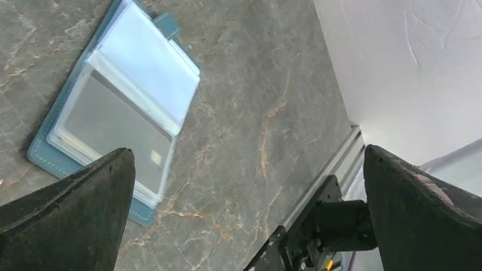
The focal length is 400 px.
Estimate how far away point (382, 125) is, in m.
0.760
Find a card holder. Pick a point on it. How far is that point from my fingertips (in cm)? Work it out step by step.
Where the fingertips would meet: at (247, 156), depth ≈ 14.9 cm
Card holder: at (118, 101), depth ≈ 28.1 cm
Forward = object depth - fingertip depth = 28.1 - 14.9 = 13.2 cm
Right of the fingertips ≈ -9.3 cm
Down from the fingertips ≈ -2.2 cm
Total distance = √(forward² + right² + down²) = √(13.2² + (-9.3)² + (-2.2)²) = 16.3 cm
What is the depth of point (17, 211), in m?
0.086
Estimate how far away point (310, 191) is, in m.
0.544
